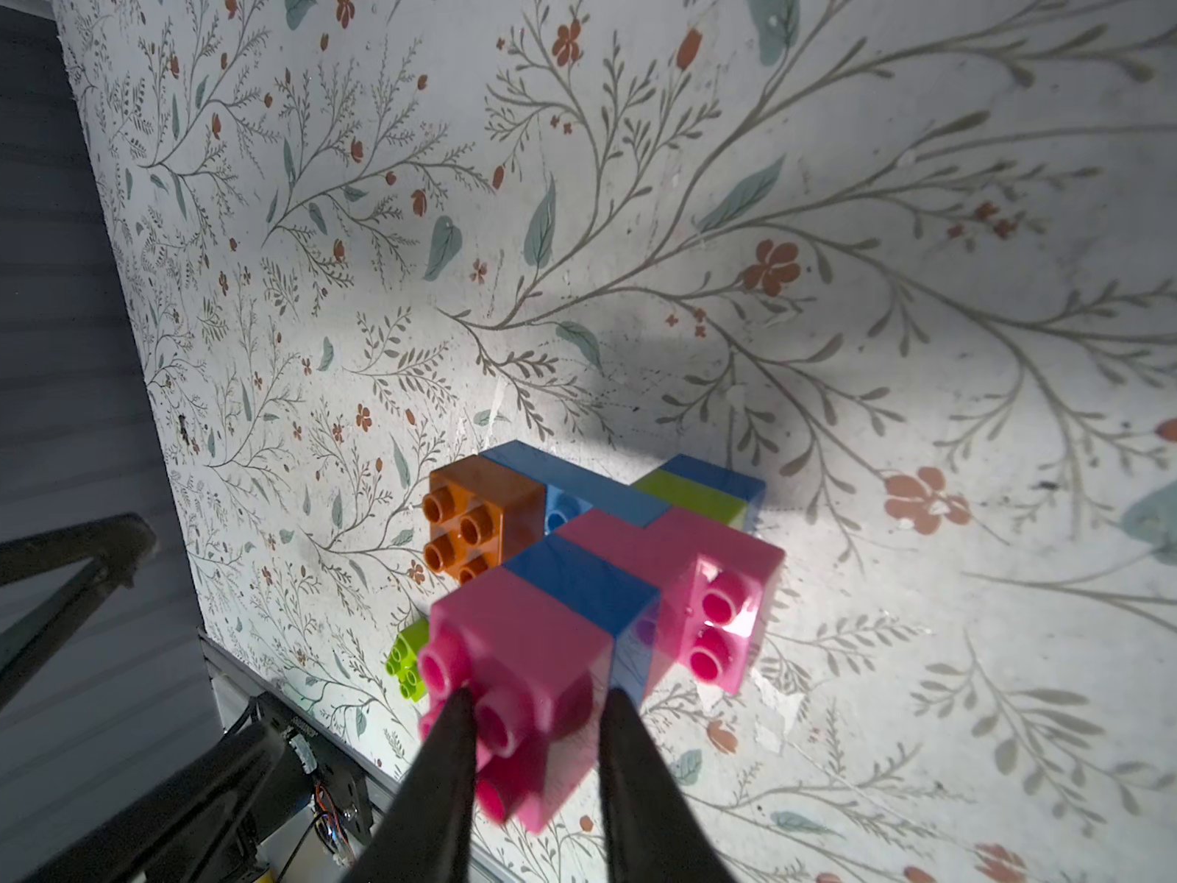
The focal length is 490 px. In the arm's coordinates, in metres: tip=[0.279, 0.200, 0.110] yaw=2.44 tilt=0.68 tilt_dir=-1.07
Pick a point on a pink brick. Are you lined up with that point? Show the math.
Pink brick: at (510, 650)
Where the gripper would land if lowered straight down: (549, 714)
Offset right in the picture ≈ -0.004 m
Offset up in the picture ≈ 0.015 m
Picture right, in the arm's axes = (cos(yaw), sin(yaw)) = (cos(2.44), sin(2.44)) = (-0.764, 0.645)
Picture up, in the arm's axes = (-sin(yaw), cos(yaw)) = (-0.645, -0.764)
Move = offset right · picture right + offset up · picture up = -0.004 · (-0.764, 0.645) + 0.015 · (-0.645, -0.764) = (-0.007, -0.014) m
Target = tip + move = (0.279, 0.200) + (-0.007, -0.014) = (0.272, 0.186) m
Length of the move = √((-0.007)² + (-0.014)²) = 0.016 m
Lined up (within 0.02 m)? 0.016 < 0.02, so yes
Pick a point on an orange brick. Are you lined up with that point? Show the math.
Orange brick: at (479, 520)
Where the gripper would land if lowered straight down: (549, 714)
Offset right in the picture ≈ -0.045 m
Offset up in the picture ≈ 0.017 m
Picture right, in the arm's axes = (cos(yaw), sin(yaw)) = (cos(2.44), sin(2.44)) = (-0.764, 0.645)
Picture up, in the arm's axes = (-sin(yaw), cos(yaw)) = (-0.645, -0.764)
Move = offset right · picture right + offset up · picture up = -0.045 · (-0.764, 0.645) + 0.017 · (-0.645, -0.764) = (0.023, -0.042) m
Target = tip + move = (0.279, 0.200) + (0.023, -0.042) = (0.302, 0.158) m
Length of the move = √(0.023² + (-0.042)²) = 0.048 m
Lined up (within 0.02 m)? 0.048 ≥ 0.02, so no
